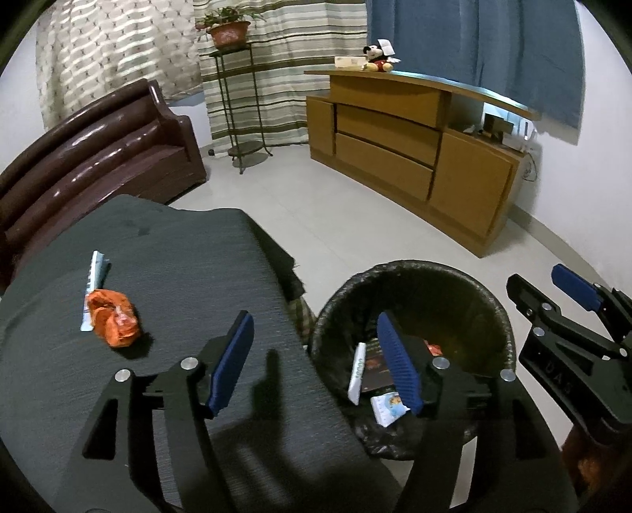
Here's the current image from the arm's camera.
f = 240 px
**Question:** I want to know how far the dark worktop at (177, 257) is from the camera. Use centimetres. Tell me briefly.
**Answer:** The dark worktop at (177, 257) sits about 20.4 cm away.

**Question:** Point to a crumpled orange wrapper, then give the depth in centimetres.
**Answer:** (114, 318), 12.4 cm

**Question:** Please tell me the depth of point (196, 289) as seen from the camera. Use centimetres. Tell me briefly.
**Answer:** It's roughly 17.6 cm from the lens.

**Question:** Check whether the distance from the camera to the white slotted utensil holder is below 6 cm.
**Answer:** This image doesn't seem to have a white slotted utensil holder in it.

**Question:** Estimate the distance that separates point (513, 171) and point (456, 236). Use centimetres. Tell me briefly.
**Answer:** About 44.4 cm apart.

